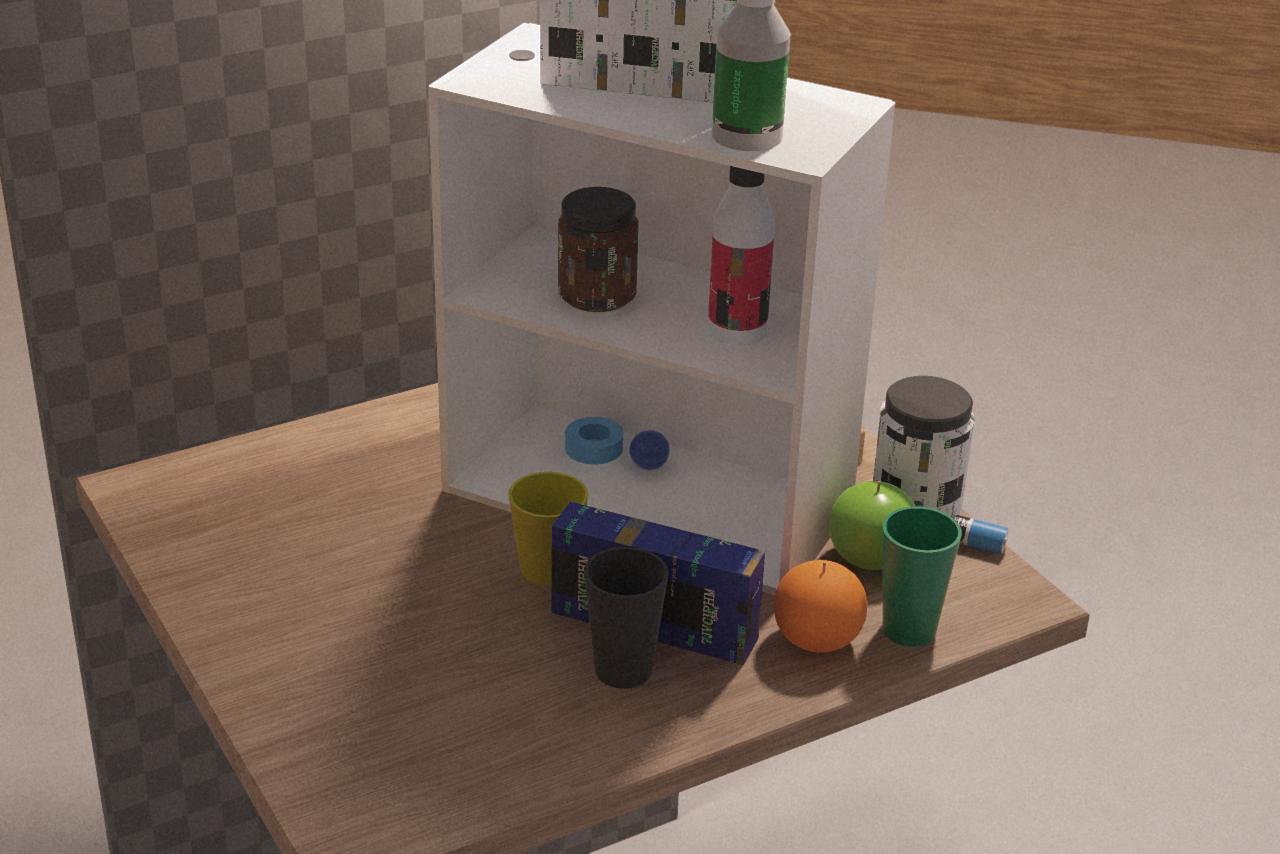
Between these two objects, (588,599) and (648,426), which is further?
(648,426)

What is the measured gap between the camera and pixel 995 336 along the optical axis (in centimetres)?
391.6

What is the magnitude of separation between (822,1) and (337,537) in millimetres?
3165

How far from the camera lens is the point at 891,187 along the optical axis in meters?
4.468

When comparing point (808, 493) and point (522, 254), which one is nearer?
point (808, 493)

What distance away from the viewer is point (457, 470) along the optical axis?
1939 millimetres

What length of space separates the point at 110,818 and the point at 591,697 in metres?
0.817

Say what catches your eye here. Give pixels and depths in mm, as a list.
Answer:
- box (695, 586): 1702 mm
- ball (649, 450): 1938 mm

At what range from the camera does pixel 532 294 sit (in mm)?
1831

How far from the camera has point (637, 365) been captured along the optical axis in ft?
6.468

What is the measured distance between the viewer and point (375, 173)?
6.589 ft

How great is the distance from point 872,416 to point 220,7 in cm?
202.6

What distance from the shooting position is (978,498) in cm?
344.1

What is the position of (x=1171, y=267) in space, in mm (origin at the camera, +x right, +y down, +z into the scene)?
(1117, -335, 4181)

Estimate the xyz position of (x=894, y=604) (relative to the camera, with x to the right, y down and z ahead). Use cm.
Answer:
(22.2, 15.5, 173.5)

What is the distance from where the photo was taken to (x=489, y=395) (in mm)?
1960

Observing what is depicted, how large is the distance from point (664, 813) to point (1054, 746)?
600 mm

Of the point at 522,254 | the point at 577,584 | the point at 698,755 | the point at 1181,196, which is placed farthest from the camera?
the point at 1181,196
